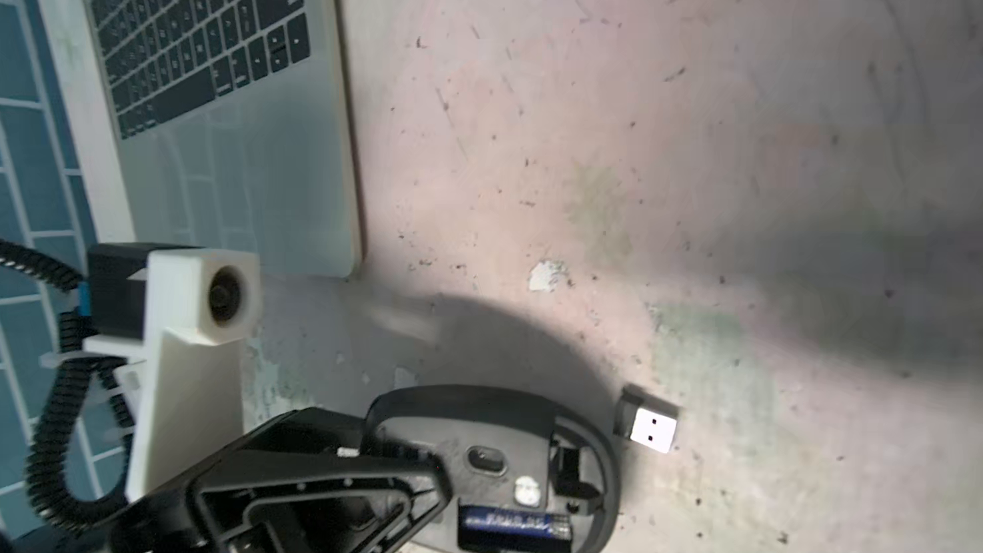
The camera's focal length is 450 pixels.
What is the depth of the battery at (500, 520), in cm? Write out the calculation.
Real size ≈ 4.0 cm
Opposite edges: (460, 516), (571, 528)
Size in the image = √((571 - 460)² + (528 - 516)²) = 112 px
Distance = focal length × real size / size in the image = 450 × 4.0 / 112 = 16.1 cm
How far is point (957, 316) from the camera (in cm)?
10.5
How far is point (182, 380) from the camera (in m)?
0.164
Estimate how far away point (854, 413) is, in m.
0.121
